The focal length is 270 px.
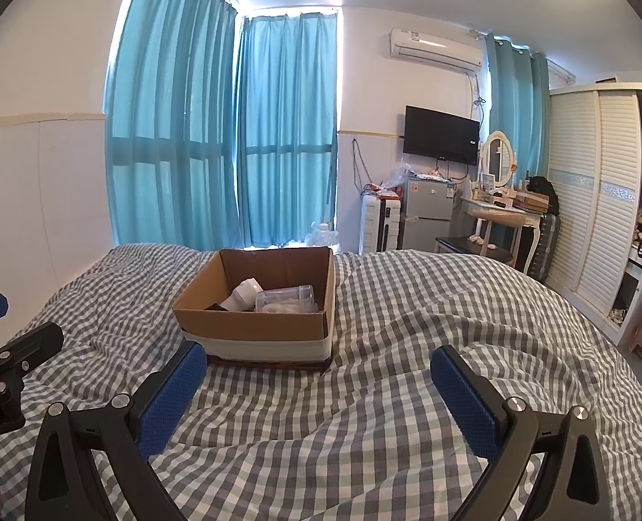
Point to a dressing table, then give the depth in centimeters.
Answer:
[501, 217], 133.7 centimeters

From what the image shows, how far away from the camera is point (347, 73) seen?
6.573 feet

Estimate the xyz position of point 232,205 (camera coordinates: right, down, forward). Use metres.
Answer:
(-0.811, -0.515, 2.378)

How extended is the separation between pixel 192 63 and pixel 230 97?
74.7 centimetres

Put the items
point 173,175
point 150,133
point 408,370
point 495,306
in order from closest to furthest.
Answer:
1. point 408,370
2. point 495,306
3. point 150,133
4. point 173,175

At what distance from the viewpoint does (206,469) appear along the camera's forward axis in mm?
185

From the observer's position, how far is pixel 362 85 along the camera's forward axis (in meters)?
2.030

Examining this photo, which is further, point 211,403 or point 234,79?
point 234,79

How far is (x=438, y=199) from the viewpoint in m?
1.968

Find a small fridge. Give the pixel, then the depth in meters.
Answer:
(427, 217), 2.013 meters

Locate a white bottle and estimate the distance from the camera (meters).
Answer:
[244,295], 0.442 meters

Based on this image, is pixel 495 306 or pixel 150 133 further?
pixel 150 133

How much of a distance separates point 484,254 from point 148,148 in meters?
1.934

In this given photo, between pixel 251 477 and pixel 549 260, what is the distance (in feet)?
9.713

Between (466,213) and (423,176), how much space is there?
1.828 feet

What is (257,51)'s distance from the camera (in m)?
1.966

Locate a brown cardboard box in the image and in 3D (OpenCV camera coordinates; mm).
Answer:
(249, 320), at (-91, 76, 331)

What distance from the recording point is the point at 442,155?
213.5cm

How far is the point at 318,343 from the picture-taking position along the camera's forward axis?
13.66 inches

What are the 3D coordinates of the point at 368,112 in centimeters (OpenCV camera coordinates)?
(42.1, -131.0, 211.7)

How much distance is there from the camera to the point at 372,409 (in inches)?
9.44

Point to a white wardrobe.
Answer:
[596,190]

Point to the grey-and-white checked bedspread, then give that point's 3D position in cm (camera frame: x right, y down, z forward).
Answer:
(430,322), at (14.9, 8.5, 34.3)
